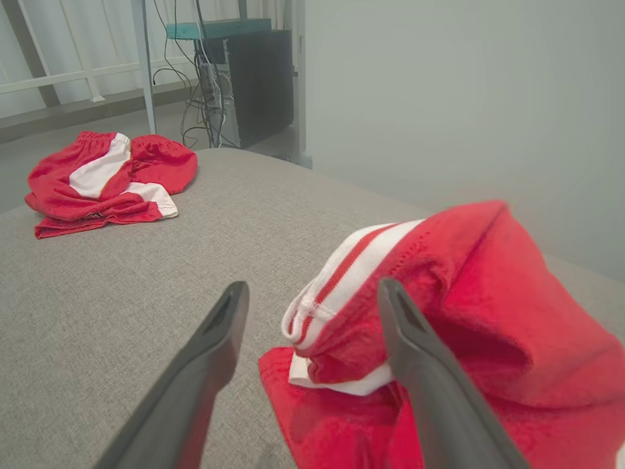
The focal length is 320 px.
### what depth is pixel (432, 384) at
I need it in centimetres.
Approximately 6.8cm.

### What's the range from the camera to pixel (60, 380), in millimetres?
Approximately 197mm.

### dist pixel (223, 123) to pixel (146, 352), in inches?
Approximately 43.2in.

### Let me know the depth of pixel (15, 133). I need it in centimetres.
Approximately 124.3cm.

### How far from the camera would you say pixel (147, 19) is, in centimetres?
Approximately 108.3cm.

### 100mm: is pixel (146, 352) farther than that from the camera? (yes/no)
Yes.

